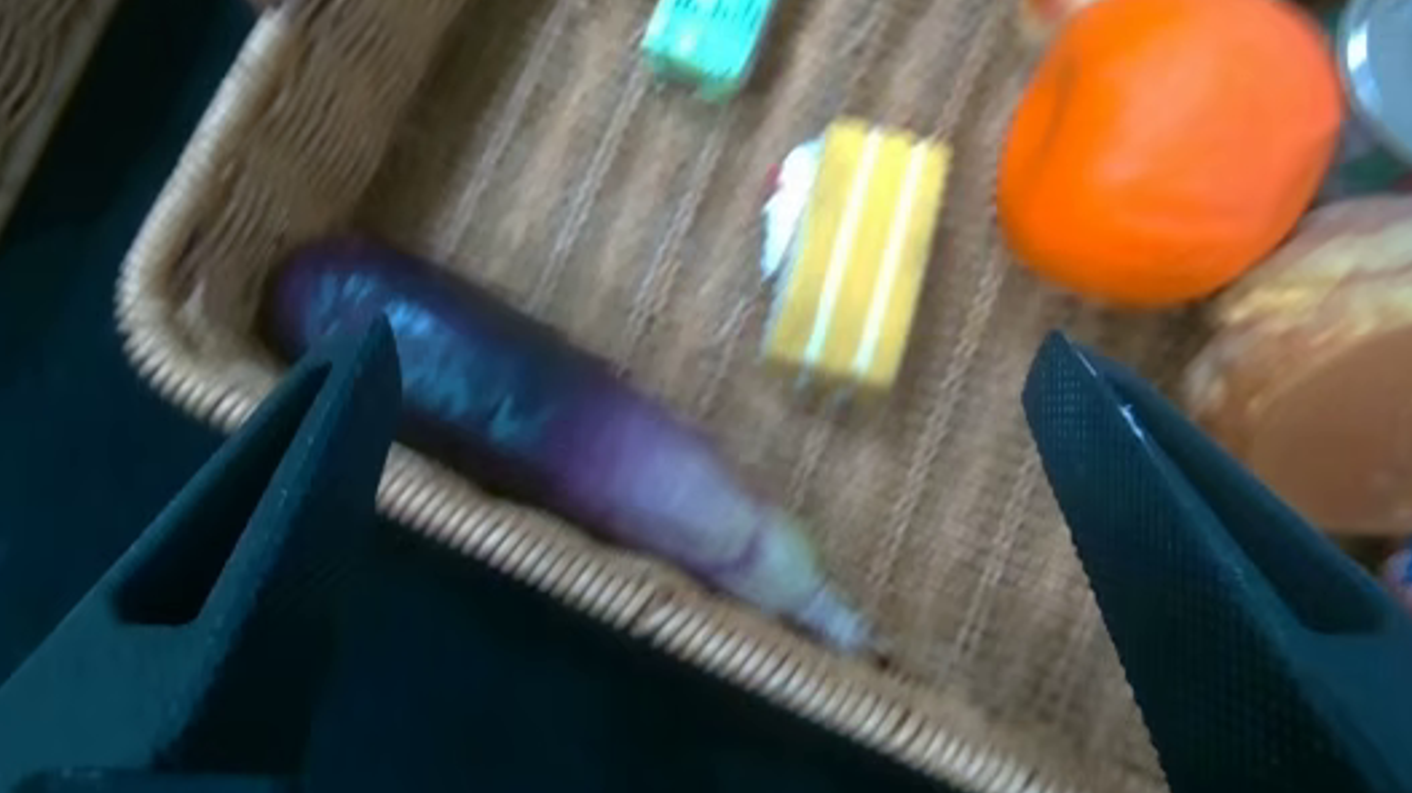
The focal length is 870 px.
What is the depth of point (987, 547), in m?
0.23
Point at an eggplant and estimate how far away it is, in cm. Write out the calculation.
Pixel: (561, 456)
Endpoints: (277, 273), (827, 579)
Apparent span = √((827 − 277)² + (579 − 273)²) = 629 px
Physical span ≈ 15.3 cm
Distance from the camera = focal length × physical span / apparent span = 870 × 15.3 / 629 = 21.2 cm
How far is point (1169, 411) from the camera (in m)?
0.10
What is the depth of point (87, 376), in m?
0.26
